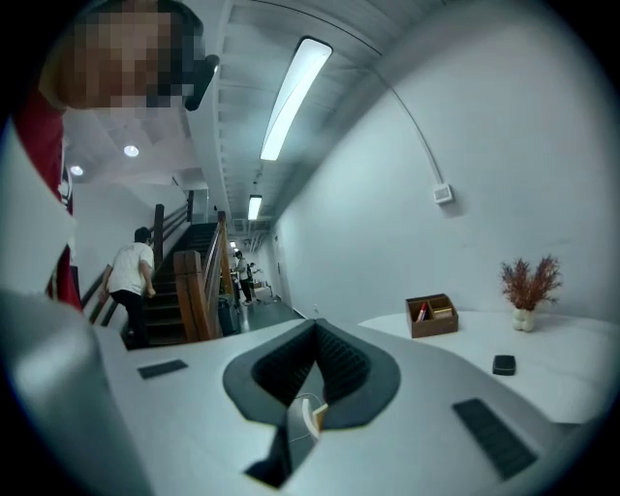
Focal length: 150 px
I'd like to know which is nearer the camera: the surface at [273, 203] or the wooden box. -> The wooden box.
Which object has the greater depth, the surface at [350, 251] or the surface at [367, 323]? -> The surface at [350, 251].
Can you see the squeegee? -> No.
